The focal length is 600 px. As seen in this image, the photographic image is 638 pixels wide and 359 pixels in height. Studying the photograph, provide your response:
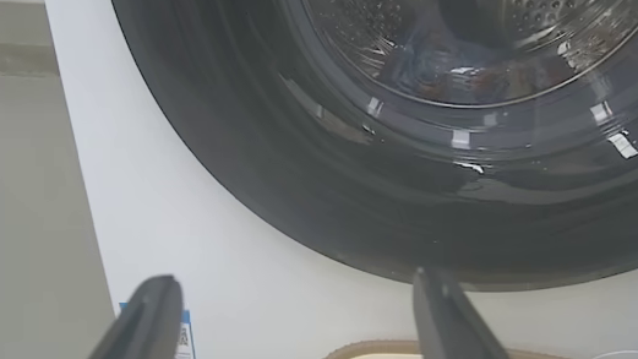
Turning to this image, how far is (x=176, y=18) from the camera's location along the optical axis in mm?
376

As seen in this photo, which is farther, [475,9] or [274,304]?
[274,304]

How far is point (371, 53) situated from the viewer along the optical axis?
1.397 ft

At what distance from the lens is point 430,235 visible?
0.439 meters

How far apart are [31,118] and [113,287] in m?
0.760

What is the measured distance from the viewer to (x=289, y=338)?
0.552 m

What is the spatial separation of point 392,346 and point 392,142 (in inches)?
7.44

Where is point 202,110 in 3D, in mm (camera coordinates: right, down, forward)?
(-76, -45, 405)

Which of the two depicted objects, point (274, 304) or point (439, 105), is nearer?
point (439, 105)

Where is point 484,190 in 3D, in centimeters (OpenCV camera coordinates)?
(12.0, 0.9, 42.9)

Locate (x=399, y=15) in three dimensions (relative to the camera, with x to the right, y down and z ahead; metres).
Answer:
(0.056, -0.110, 0.414)

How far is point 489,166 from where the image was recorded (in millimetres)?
431

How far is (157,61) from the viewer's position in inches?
15.32

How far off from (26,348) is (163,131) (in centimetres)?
38.9

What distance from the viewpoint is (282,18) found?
1.348 ft

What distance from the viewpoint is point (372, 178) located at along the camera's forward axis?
1.414ft

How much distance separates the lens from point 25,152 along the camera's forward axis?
105.1 centimetres

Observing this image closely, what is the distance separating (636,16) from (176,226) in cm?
36.8

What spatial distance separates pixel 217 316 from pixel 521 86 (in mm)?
327

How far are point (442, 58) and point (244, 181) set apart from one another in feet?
0.539
